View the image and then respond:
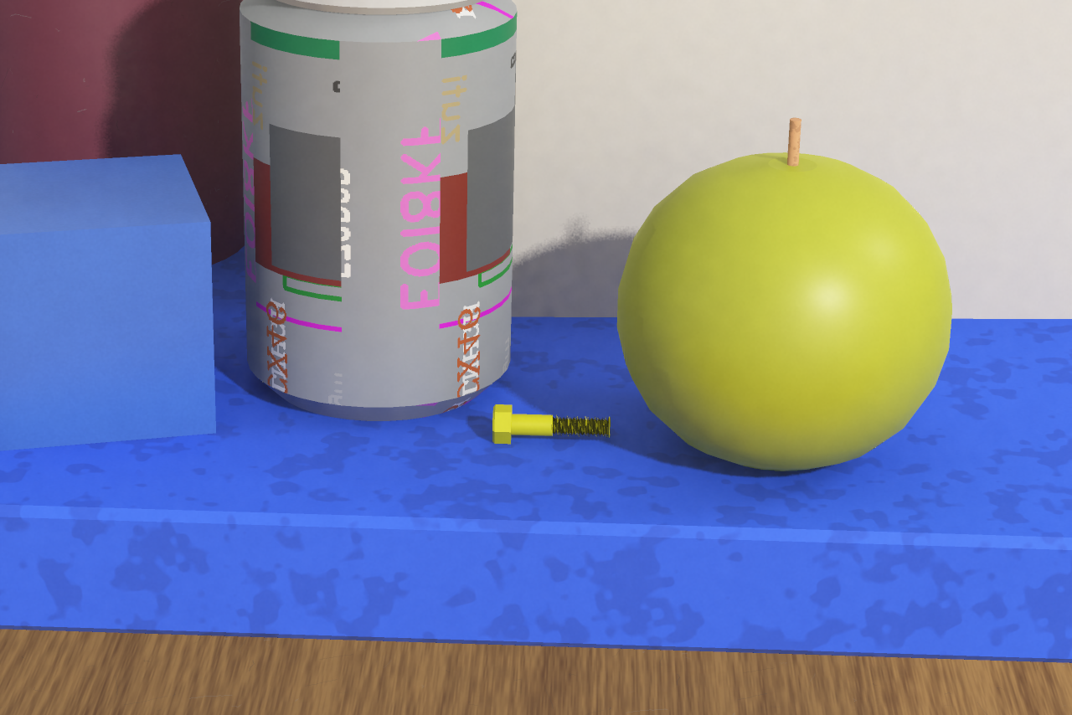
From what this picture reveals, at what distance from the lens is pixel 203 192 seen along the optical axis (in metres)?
0.679

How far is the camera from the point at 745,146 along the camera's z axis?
0.643 metres

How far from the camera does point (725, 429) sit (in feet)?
1.792

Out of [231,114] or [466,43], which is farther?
[231,114]

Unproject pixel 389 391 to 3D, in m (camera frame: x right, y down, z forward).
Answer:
(-0.034, 0.008, 0.583)

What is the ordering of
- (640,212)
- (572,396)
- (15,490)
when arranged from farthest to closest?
(640,212) → (572,396) → (15,490)

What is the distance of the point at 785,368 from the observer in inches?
21.01

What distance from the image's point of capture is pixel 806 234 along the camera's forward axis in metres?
0.535

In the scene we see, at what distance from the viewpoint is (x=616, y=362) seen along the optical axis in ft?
2.065

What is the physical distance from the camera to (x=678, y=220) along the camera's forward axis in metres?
0.549

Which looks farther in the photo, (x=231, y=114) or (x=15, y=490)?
(x=231, y=114)

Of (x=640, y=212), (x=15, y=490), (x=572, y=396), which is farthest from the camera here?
(x=640, y=212)

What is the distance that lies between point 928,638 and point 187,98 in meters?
0.246

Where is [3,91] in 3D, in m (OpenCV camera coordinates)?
(-0.138, -0.069, 0.662)

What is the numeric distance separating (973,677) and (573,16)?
1.664 m

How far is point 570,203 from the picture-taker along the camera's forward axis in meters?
0.646

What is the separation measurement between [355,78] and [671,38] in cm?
10.7

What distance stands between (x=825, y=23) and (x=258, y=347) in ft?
0.532

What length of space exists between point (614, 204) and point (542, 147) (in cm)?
2.4

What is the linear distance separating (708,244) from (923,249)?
4.7 centimetres

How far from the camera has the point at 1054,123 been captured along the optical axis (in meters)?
0.644

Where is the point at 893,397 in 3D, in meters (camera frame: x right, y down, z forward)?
(0.076, 0.008, 0.545)
